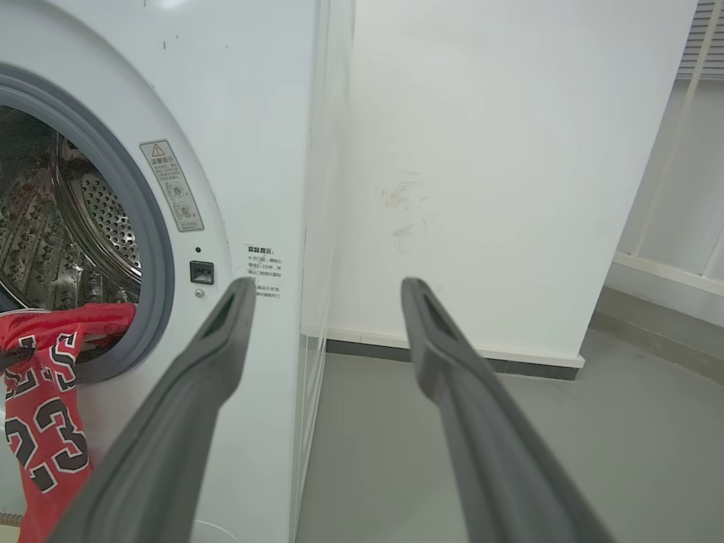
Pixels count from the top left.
Prompt: Which one is more in the foreground, the surface at x=675, y=284 or the surface at x=425, y=424?
Response: the surface at x=425, y=424

Prompt: What distance separates the surface at x=26, y=105 from the surface at x=16, y=321?
Response: about 20.6 cm

Prompt: What's the camera's distance to the surface at x=22, y=144?
Response: about 56.0 cm

